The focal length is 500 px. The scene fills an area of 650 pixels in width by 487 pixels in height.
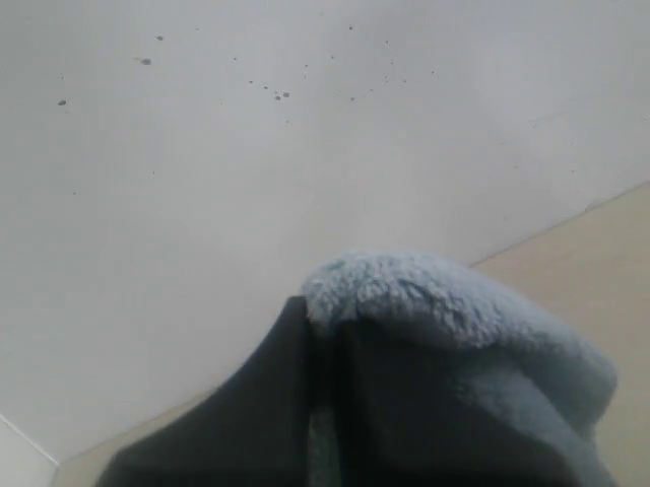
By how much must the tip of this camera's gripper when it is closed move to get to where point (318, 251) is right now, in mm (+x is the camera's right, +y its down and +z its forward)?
(-8, 6, 506)

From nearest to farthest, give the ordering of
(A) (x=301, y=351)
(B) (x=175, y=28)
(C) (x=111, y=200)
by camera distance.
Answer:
(A) (x=301, y=351) → (B) (x=175, y=28) → (C) (x=111, y=200)

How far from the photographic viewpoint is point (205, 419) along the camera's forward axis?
0.215 feet

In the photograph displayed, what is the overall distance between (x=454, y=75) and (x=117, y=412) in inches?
24.69

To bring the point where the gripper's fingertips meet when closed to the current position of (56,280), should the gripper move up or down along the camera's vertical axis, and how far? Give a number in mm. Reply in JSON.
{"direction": "down", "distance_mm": 38}

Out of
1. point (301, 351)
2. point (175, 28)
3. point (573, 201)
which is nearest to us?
point (301, 351)

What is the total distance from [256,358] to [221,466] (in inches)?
1.34

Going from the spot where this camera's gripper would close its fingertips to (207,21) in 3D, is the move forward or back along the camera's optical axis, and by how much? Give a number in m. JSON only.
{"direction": "forward", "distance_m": 0.367}

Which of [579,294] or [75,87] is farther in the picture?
[579,294]

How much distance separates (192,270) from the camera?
61.3cm

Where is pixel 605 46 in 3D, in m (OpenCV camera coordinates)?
(0.307, -0.190, 0.549)

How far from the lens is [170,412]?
720 millimetres

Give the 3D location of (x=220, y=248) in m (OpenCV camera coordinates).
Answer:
(-0.124, 0.033, 0.604)

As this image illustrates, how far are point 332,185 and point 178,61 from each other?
8.35 inches

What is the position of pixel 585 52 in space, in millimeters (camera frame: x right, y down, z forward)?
(286, -184, 550)

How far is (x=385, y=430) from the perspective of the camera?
6.2 cm

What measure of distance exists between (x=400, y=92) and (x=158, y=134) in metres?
0.263

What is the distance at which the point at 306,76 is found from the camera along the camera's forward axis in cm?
52.4

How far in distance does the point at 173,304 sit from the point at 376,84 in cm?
36.5

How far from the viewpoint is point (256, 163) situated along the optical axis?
1.840 ft

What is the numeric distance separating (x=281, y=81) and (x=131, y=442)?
0.543 meters

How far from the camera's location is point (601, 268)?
1.895ft

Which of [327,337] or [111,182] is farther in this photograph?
[111,182]

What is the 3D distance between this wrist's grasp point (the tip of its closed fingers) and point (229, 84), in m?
0.444

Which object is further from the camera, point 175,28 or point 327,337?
point 175,28

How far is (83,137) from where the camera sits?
520 mm

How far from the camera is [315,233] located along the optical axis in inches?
24.15
